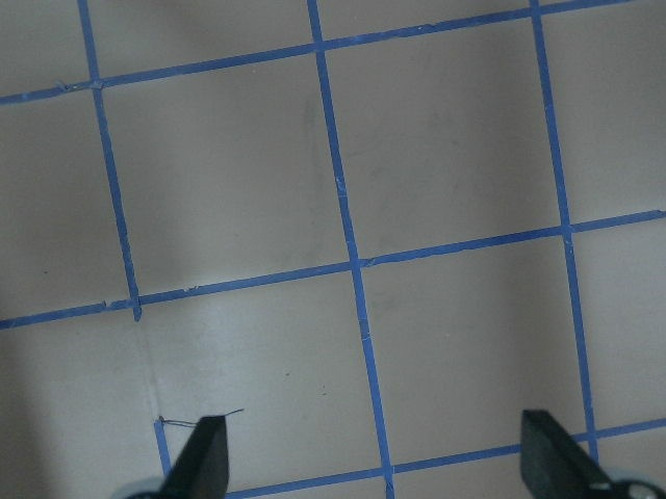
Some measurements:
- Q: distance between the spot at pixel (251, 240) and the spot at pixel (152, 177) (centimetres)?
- 12.7 centimetres
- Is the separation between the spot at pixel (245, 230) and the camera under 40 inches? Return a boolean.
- true
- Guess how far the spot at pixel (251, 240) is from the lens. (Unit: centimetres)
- 53.5 centimetres
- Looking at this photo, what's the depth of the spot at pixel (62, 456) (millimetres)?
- 548 millimetres
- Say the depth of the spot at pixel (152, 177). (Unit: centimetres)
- 52.8 centimetres
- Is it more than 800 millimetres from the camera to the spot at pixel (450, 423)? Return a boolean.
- false
